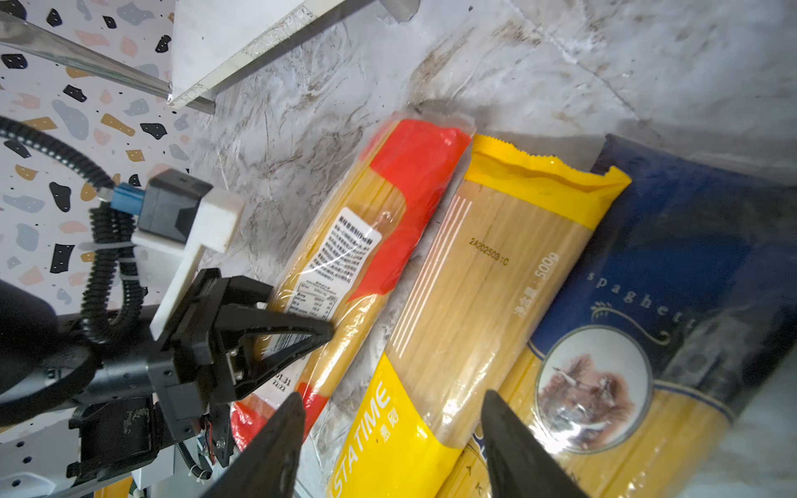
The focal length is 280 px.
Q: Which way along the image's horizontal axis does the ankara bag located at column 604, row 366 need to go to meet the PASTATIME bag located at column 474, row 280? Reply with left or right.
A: Left
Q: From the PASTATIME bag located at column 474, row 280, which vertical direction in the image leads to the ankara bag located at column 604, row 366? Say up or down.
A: Down
